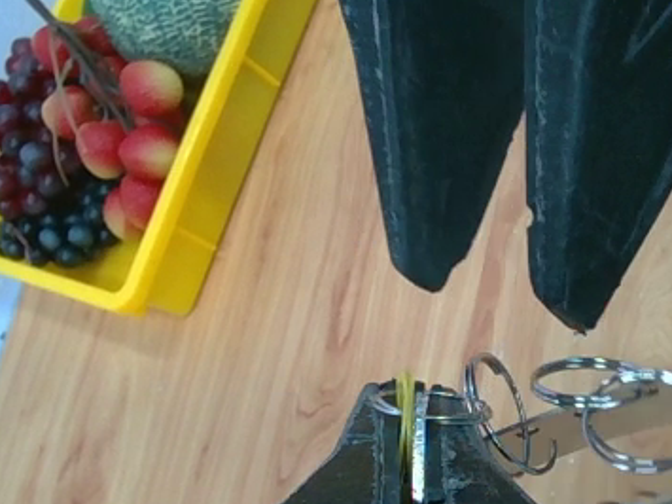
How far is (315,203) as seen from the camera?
539 mm

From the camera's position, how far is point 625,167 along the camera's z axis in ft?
0.376

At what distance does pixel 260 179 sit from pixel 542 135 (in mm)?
478

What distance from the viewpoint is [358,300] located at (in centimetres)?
48.6

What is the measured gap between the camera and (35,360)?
0.662m

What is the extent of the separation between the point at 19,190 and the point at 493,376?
384 millimetres

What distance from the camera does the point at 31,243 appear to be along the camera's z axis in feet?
2.069

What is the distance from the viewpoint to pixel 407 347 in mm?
452

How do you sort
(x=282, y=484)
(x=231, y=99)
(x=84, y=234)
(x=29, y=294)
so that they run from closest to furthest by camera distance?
(x=282, y=484)
(x=231, y=99)
(x=84, y=234)
(x=29, y=294)

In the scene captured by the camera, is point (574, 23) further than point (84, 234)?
No

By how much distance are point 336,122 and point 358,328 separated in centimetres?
15.3

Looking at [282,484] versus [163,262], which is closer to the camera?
[282,484]

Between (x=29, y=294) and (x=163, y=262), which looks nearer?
(x=163, y=262)

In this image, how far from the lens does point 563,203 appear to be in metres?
0.111

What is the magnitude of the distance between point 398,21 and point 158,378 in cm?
47.8

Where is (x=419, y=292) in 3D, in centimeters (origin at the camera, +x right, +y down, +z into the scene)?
(4.8, 2.3, 46.1)

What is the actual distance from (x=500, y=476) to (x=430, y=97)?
6.1cm

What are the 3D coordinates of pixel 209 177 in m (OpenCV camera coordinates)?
(-0.082, -0.048, 0.555)

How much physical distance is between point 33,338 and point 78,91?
0.207 meters

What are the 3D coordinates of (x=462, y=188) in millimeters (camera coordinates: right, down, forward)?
(22, -11, 139)

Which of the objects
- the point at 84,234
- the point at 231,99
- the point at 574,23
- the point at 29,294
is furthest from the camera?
the point at 29,294

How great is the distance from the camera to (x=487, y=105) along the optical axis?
13.9cm

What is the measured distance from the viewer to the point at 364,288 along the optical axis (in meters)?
0.487
